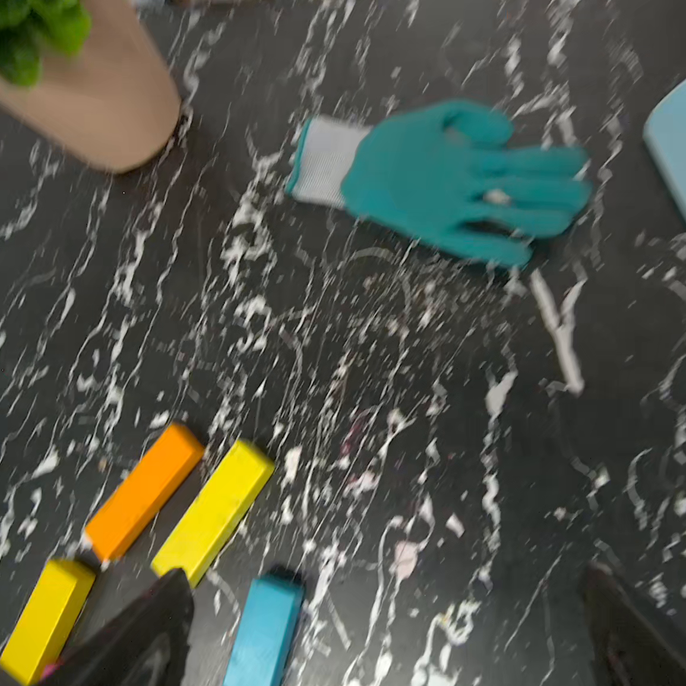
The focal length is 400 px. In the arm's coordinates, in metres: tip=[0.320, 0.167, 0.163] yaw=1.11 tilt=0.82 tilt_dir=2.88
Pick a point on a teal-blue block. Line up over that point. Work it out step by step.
Teal-blue block: at (262, 648)
Spot straight below the gripper: (446, 543)
Offset right in the picture ≈ -0.105 m
Offset up in the picture ≈ -0.053 m
Picture right, in the arm's axes = (cos(yaw), sin(yaw)) = (cos(1.11), sin(1.11)) = (0.445, 0.896)
Picture up, in the arm's axes = (-sin(yaw), cos(yaw)) = (-0.896, 0.445)
Move = offset right × picture right + offset up × picture up = -0.105 × (0.445, 0.896) + (-0.053) × (-0.896, 0.445) = (0.001, -0.118) m
New position = tip + move = (0.320, 0.167) + (0.001, -0.118) = (0.321, 0.049) m
Distance to move = √(0.001² + (-0.118)²) = 0.118 m
Already lined up (within 0.02 m)? 0.118 ≥ 0.02, so no
